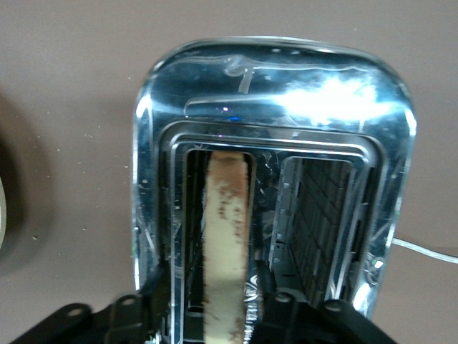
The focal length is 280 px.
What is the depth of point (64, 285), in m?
0.398
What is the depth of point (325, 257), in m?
0.182
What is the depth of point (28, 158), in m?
0.345
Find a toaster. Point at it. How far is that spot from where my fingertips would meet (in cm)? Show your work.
Where the fingertips would meet: pixel (212, 274), depth ≈ 16.4 cm
Toaster: pixel (317, 115), depth ≈ 13.6 cm
Ahead = object depth − fingertip depth = 13.6 − 16.4 = -2.8 cm
Right of the fingertips ≈ 5.3 cm
Down from the fingertips ≈ -8.8 cm
Straight-line distance = √(ahead² + right² + down²) = √((-2.8)² + 5.3² + (-8.8)²) = 10.6 cm
